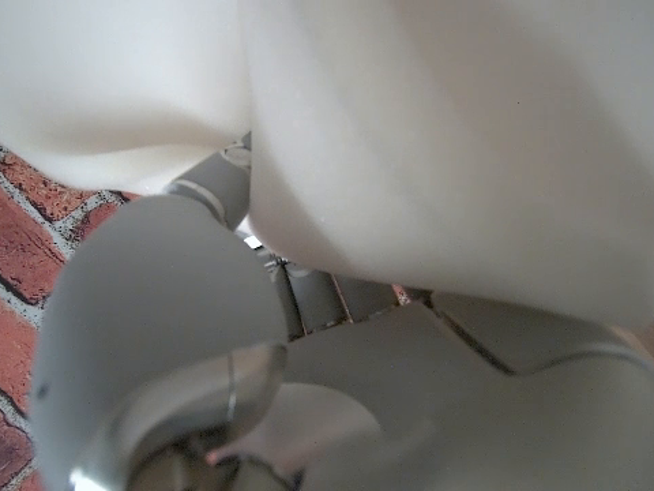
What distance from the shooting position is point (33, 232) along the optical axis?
278 mm

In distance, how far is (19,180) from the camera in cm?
27.9

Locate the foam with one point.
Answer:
(470, 137)

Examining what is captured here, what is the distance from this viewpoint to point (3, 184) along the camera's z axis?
0.897ft

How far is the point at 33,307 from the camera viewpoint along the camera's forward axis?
0.270 m

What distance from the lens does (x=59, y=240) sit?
0.938 ft

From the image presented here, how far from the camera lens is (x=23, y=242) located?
27.4 cm

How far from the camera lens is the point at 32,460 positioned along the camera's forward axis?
9.96 inches
